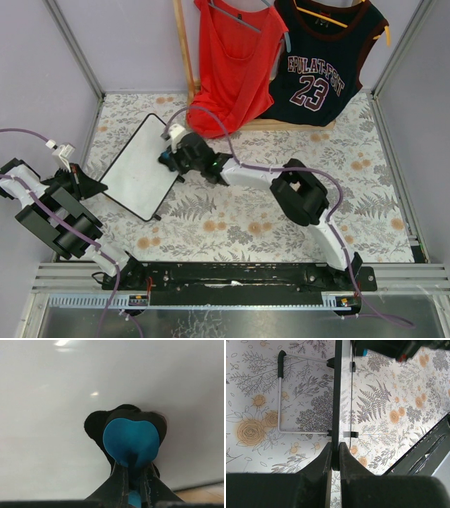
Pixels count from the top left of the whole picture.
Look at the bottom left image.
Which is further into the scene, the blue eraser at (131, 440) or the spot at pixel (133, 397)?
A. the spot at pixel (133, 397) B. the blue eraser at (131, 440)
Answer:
A
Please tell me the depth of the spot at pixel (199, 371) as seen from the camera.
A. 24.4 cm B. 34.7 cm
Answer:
A
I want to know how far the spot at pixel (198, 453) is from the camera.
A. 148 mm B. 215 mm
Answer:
B
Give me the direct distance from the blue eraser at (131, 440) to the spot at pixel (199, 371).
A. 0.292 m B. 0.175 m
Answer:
B
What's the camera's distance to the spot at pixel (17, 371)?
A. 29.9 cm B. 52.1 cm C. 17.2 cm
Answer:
A
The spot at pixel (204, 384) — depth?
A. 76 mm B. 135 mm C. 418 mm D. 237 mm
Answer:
D
